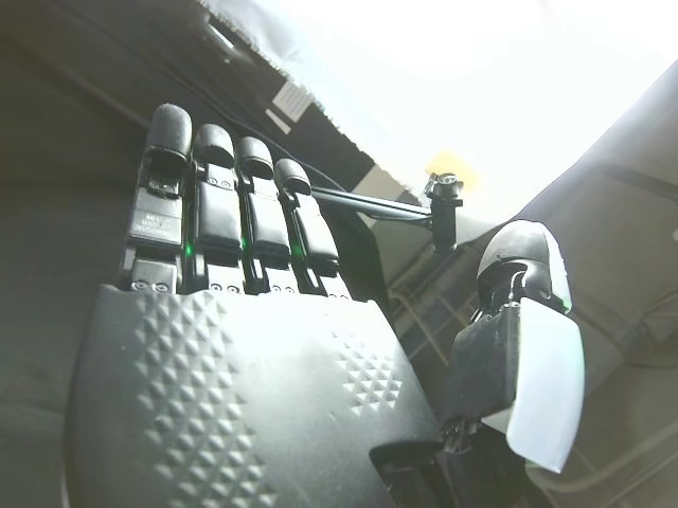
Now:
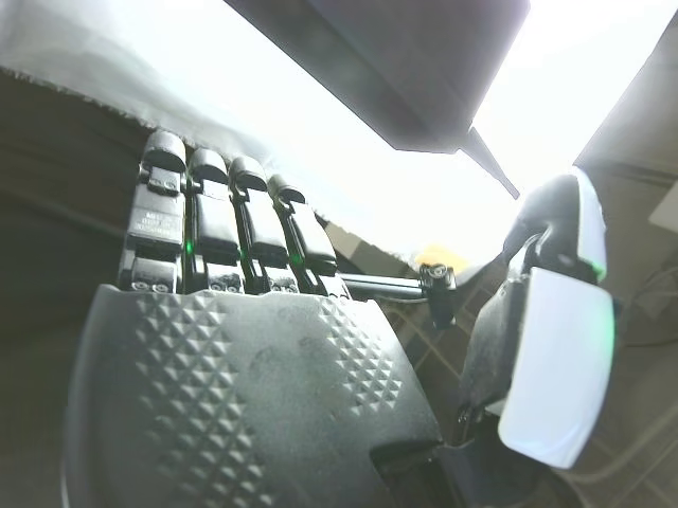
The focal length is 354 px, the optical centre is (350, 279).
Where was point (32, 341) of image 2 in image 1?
[21, 187]
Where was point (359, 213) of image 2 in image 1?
[376, 129]
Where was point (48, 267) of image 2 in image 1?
[51, 124]
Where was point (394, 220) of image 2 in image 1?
[411, 146]
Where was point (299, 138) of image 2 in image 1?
[327, 27]
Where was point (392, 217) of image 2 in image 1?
[410, 142]
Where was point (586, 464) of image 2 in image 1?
[563, 473]
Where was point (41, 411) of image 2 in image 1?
[17, 253]
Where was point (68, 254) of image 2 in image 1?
[74, 118]
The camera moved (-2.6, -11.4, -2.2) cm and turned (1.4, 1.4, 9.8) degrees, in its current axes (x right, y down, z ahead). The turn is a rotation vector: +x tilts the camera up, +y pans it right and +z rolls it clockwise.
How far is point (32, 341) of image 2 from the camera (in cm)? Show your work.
In image 1: (21, 187)
Lens distortion: too large to triangulate
Estimated depth ≈ 44.6 cm
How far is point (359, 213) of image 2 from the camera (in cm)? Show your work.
In image 1: (376, 129)
Lens distortion: small
With the camera's turn undone = (376, 129) rotated by (-1.4, -1.4, -9.8) degrees = (342, 138)
Parallax in y = 138 - 213 = -75 px
Pixels from centre = 138 - 279 = -141 px
Depth = (focal length · move down - pixels from centre · move ahead) / parallax = (354 · (-11.4) - (-141) · (-2.2)) / (-75) = (-4035.6 - 310.2) / (-75) = -4345.8 / (-75) = 57.9 cm
